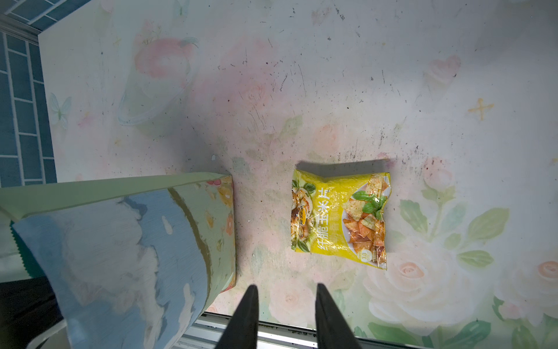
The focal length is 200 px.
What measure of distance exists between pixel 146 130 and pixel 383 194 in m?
0.503

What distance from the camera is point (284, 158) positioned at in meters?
0.340

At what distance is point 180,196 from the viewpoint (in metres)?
0.246

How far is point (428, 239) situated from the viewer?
276mm

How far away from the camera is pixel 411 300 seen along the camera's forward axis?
11.35 inches

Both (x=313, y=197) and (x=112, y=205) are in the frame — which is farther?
(x=313, y=197)

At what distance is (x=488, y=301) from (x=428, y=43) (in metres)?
0.331

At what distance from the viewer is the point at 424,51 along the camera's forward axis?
268 mm

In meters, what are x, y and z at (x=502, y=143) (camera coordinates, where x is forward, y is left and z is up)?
(0.244, -0.276, 0.044)

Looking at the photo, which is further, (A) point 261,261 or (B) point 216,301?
(B) point 216,301

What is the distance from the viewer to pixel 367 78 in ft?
0.957

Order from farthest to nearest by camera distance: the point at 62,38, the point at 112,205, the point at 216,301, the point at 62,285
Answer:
the point at 62,38
the point at 216,301
the point at 112,205
the point at 62,285

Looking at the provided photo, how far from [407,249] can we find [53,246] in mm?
375

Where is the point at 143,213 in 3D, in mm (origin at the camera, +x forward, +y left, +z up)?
(197, 139, -30)

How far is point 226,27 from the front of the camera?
14.60 inches

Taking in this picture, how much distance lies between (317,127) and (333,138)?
3.1 centimetres

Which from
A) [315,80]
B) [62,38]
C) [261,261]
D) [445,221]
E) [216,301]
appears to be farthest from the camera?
[62,38]

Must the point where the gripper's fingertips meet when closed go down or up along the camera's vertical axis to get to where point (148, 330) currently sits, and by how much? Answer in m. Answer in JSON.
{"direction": "down", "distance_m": 0.076}

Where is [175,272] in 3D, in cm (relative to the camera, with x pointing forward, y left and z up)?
(21.1, 11.4, -9.2)

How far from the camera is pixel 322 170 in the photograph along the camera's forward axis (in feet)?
1.049

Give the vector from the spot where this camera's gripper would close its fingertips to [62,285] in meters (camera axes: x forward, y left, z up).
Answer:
(0.036, 0.148, -0.015)

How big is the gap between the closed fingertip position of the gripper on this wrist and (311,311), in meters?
0.299

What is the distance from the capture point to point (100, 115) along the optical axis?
506 millimetres

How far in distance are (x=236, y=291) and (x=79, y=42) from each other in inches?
28.36

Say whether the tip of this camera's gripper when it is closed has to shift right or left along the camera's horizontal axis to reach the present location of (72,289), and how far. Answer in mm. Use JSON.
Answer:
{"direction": "left", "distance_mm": 146}

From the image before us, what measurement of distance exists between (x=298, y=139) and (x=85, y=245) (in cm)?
27.7

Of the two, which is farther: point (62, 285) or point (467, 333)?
point (467, 333)
